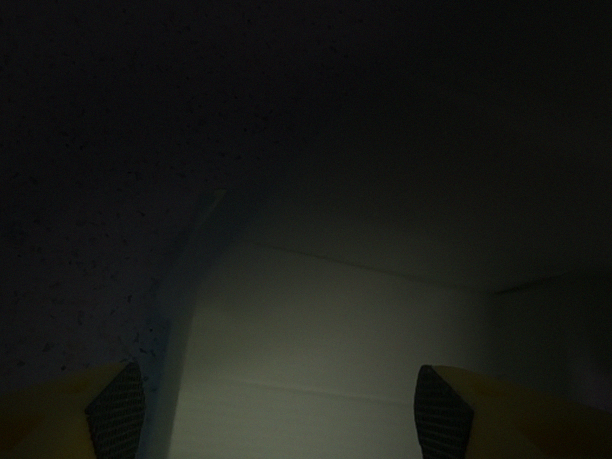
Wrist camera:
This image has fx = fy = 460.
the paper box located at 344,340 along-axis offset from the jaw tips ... 79 mm
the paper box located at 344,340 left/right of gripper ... right
